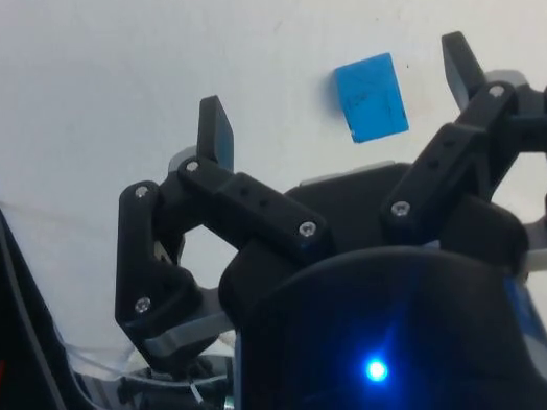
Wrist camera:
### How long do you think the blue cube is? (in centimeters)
Around 6.9 centimetres, longest side.

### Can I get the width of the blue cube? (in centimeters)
My estimate is 4.9 centimetres.

